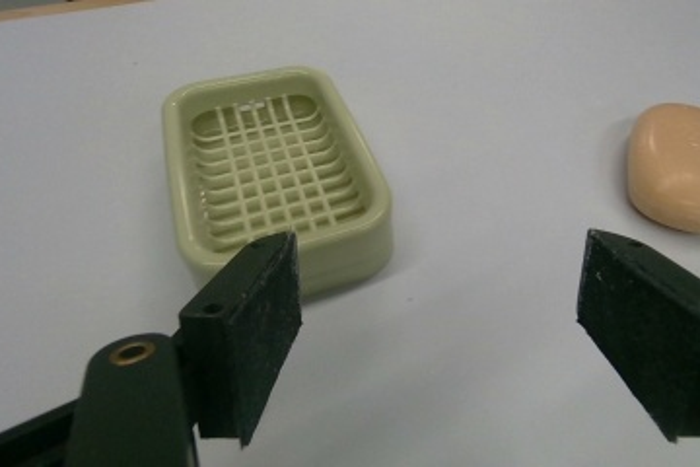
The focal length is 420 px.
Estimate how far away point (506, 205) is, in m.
0.215
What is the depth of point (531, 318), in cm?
17.6
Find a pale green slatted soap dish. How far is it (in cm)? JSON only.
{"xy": [275, 172], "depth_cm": 19.8}
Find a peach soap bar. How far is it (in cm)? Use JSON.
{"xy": [687, 154], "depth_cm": 21.0}
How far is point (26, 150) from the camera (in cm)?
22.2
